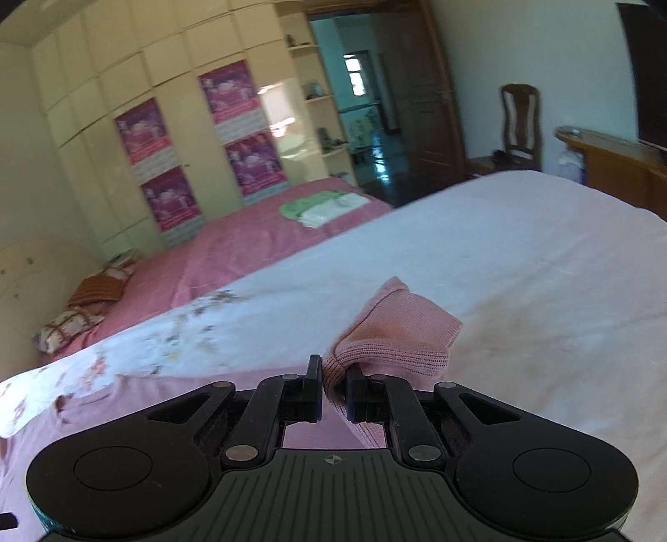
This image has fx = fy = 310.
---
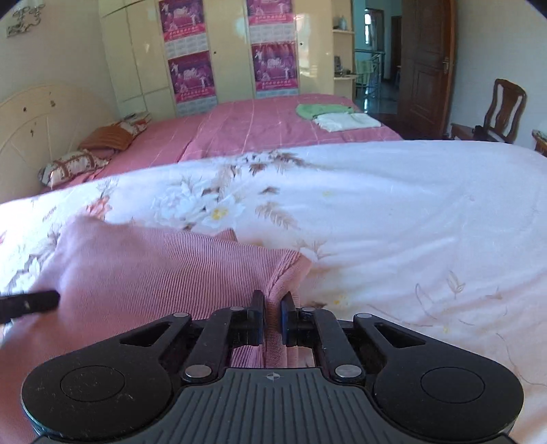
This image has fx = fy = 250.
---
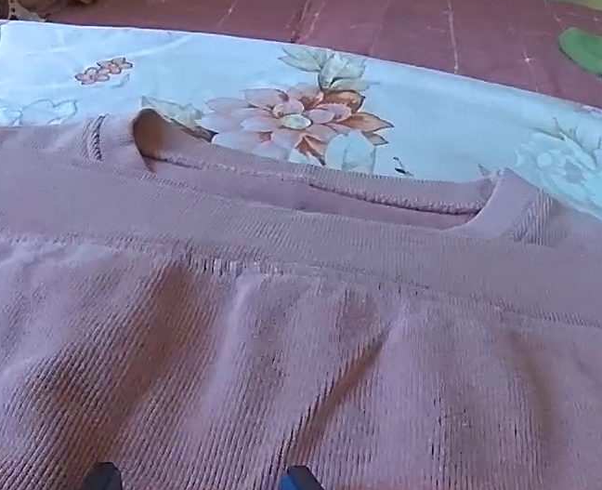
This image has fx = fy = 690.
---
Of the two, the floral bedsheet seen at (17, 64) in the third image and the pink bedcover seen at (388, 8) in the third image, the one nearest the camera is the floral bedsheet.
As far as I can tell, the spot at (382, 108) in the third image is thirty-five centimetres from the camera.
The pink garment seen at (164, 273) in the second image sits fourteen centimetres from the camera.
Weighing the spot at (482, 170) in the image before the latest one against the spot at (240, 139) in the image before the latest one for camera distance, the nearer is the spot at (482, 170) in the image before the latest one.
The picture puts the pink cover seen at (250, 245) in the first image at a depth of one hundred thirty centimetres.
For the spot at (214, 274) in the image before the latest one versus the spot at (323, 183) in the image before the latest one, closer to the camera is the spot at (214, 274) in the image before the latest one.
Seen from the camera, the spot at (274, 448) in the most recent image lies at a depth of sixteen centimetres.
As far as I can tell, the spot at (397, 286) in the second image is seventeen centimetres from the camera.
